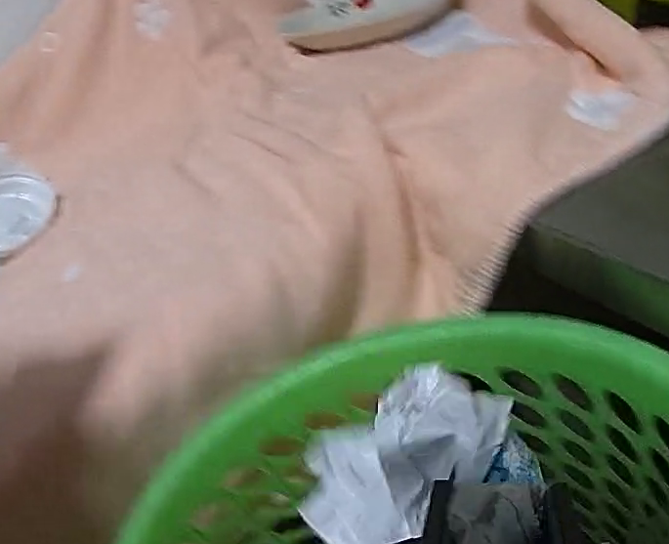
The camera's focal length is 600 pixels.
I need to know which of the surface at (668, 167) and the surface at (107, 342) is farther from the camera. Tell me briefly. Probably the surface at (107, 342).
I need to know which of the surface at (138, 220) and the surface at (298, 354) is farther from the camera. Tell me briefly. Probably the surface at (138, 220).
Tell me the distance from the camera to the surface at (558, 418). Tell me briefly. Somewhere near 24.3 cm.
In this picture, how far from the camera is the surface at (637, 136)? Tell me briefly. Roughly 25.6 cm from the viewpoint.
Where along the depth axis is the surface at (94, 418), counting from the camera? Tell me briefly. About 25.2 cm from the camera.
Tell me how far it is between the surface at (637, 136) and the surface at (668, 167). Tell me briefly. 2.5 cm or so.
